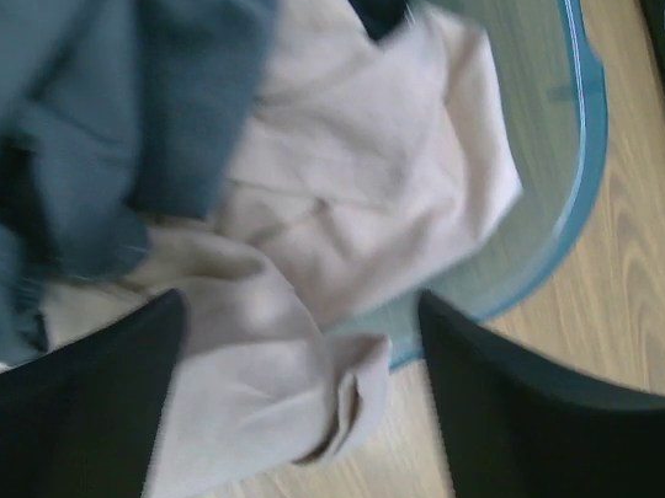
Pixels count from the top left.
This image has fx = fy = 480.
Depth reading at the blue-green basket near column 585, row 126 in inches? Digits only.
8.0
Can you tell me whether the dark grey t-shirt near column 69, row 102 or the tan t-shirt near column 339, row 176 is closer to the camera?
dark grey t-shirt
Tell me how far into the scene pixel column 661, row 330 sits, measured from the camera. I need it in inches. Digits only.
13.7
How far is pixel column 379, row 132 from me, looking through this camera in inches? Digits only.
7.5
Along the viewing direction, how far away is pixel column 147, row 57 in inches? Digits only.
5.8
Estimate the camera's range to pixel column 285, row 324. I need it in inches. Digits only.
7.2
